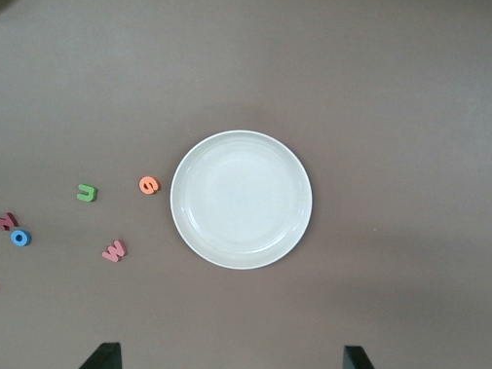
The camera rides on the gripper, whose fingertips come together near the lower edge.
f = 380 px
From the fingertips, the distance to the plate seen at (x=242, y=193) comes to 39.3 centimeters.
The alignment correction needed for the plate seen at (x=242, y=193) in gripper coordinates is 1.2 centimeters left and 4.9 centimeters up.
